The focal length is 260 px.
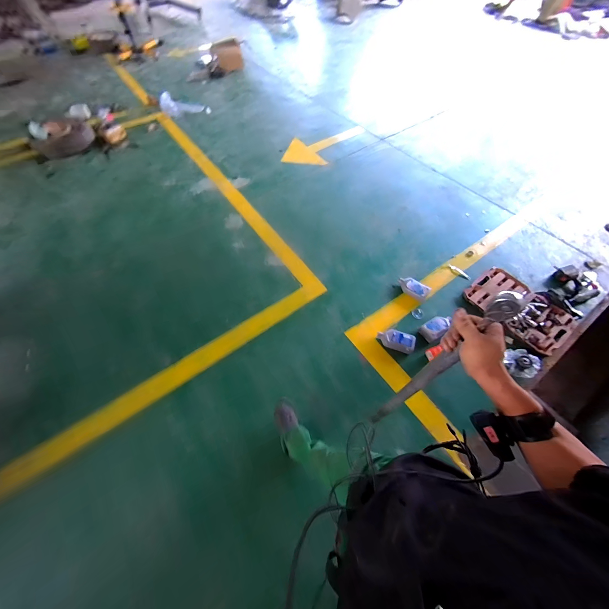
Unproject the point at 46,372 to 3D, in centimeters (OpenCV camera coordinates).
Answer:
(-139.1, 36.9, 140.0)

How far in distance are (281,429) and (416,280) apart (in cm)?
125.7

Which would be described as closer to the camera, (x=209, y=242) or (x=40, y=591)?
(x=40, y=591)

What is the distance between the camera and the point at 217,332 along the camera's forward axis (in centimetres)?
160.2

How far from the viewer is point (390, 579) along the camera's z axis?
284 mm

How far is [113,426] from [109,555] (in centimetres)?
70.7

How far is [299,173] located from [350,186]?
1.557 feet

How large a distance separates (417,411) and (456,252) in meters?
1.218

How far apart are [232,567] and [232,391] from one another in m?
0.748

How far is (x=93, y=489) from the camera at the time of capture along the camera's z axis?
1.280 m

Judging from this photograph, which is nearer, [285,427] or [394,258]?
[285,427]

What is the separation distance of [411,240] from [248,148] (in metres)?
1.724

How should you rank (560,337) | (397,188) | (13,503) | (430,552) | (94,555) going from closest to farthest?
(430,552)
(13,503)
(94,555)
(560,337)
(397,188)

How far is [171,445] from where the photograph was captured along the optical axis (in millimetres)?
1345

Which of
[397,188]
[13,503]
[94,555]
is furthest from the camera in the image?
[397,188]

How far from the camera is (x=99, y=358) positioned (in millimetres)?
1577

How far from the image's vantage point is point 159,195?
2165 mm

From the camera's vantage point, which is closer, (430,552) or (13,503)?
(430,552)

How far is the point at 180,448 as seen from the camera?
133.8 centimetres

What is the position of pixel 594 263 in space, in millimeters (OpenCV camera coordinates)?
(2036, -285, 1821)

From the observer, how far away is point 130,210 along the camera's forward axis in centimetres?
210.3

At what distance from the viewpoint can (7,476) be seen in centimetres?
115.1

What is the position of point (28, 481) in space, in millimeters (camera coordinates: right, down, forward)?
(-1263, 809, 1186)
